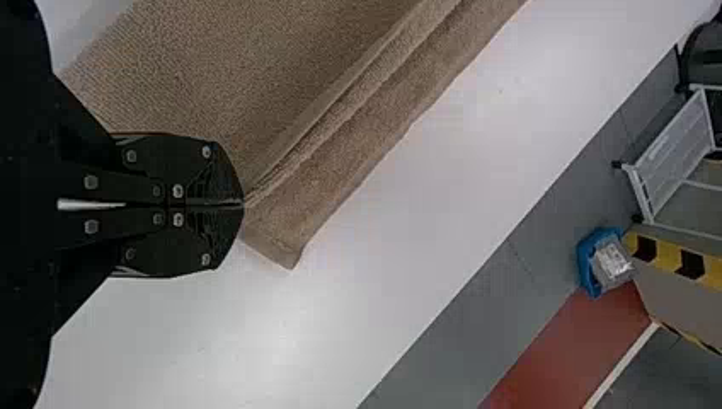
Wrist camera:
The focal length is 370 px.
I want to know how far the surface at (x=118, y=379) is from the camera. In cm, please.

24.7 centimeters.

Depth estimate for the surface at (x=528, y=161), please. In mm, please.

350 millimeters.

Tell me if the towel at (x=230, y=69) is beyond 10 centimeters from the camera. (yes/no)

Yes.

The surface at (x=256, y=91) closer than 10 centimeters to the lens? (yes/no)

No.

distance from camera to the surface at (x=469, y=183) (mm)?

328 millimeters.

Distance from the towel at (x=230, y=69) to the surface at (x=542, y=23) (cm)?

26.3 centimeters.

